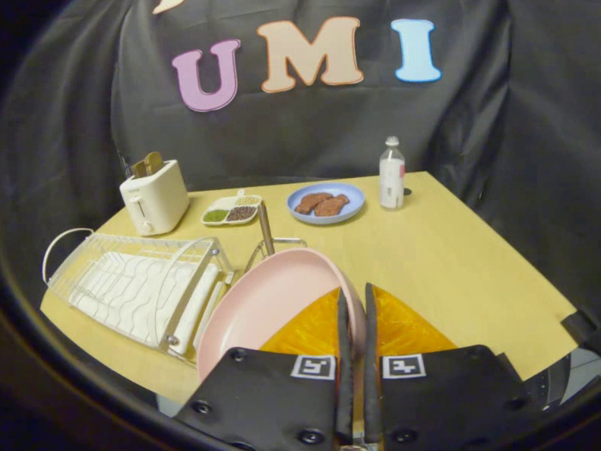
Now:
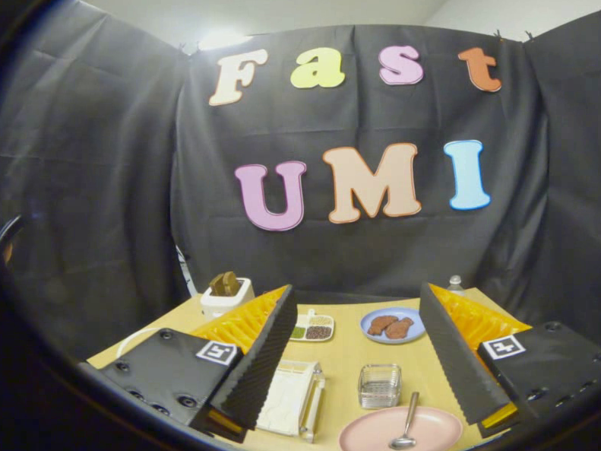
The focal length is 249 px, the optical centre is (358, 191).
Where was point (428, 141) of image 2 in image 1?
[374, 17]
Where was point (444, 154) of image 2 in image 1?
[390, 29]
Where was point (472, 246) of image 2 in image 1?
[421, 121]
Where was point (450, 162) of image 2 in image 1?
[397, 37]
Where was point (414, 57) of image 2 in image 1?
out of view
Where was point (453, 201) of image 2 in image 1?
[399, 73]
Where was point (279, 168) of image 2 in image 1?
[213, 48]
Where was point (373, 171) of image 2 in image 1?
[310, 41]
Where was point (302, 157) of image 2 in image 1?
[237, 35]
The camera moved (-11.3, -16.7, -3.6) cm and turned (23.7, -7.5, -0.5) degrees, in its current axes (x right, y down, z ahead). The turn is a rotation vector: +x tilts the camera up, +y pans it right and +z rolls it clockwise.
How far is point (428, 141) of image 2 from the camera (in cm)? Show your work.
Same point in image 1: (374, 17)
Lens distortion: too large to triangulate
Depth ≈ 94.6 cm
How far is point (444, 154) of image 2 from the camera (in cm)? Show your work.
Same point in image 1: (390, 29)
Lens distortion: too large to triangulate
Depth ≈ 94.0 cm
